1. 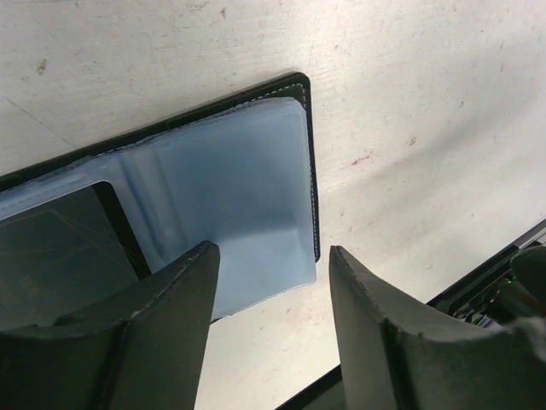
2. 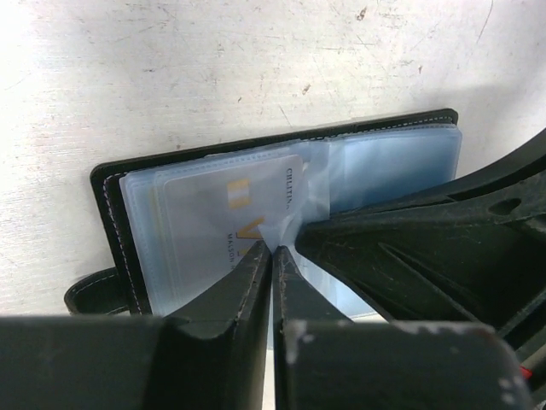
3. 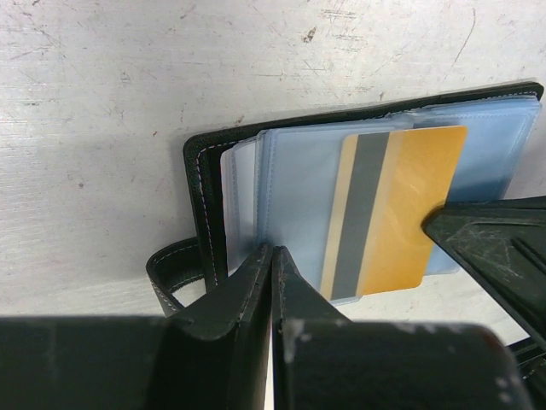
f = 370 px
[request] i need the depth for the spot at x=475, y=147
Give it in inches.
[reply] 6.1
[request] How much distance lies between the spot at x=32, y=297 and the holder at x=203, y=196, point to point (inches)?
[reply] 2.8
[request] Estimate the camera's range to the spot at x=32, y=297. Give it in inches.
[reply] 5.1
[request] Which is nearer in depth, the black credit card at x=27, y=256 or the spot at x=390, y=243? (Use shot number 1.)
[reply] black credit card at x=27, y=256
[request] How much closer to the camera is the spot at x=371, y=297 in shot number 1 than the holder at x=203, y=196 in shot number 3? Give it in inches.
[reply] 1.5
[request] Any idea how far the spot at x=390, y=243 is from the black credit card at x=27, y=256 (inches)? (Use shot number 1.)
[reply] 8.3
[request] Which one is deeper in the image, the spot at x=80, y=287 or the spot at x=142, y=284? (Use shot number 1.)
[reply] spot at x=80, y=287
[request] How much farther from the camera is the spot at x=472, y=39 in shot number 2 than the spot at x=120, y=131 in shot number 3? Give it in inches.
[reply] 2.0
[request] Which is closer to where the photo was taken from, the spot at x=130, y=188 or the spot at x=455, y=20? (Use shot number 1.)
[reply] spot at x=130, y=188
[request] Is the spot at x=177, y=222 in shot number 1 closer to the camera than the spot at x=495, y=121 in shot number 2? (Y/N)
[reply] Y.
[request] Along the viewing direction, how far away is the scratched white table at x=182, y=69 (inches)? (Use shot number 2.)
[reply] 4.8
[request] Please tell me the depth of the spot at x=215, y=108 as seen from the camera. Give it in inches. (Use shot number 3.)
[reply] 4.5
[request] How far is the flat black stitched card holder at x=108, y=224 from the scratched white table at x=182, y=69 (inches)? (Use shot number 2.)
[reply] 2.4
